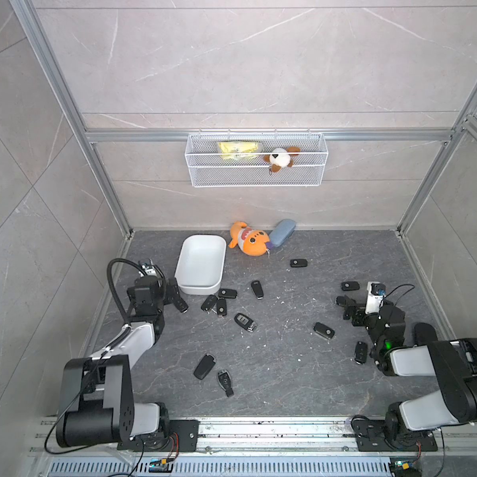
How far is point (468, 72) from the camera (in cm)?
81.5
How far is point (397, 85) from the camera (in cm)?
83.5
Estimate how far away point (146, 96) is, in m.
0.862
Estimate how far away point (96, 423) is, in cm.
42.3
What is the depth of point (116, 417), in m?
0.428
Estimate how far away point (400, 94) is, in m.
0.859
